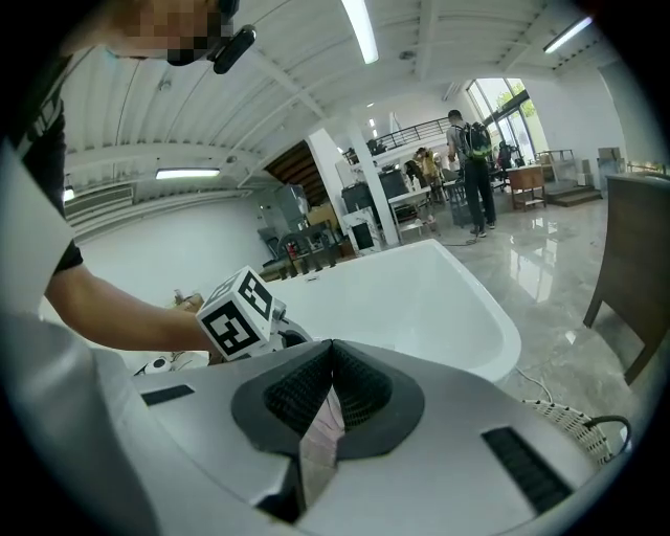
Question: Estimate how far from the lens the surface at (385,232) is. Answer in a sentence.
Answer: From where the picture was taken, the surface at (385,232) is about 9.4 feet away.

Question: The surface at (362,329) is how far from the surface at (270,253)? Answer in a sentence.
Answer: The segment joining the surface at (270,253) and the surface at (362,329) has a length of 15.3 feet.

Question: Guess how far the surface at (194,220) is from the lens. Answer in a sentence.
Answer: Measured from the camera, the surface at (194,220) is 9.5 feet away.

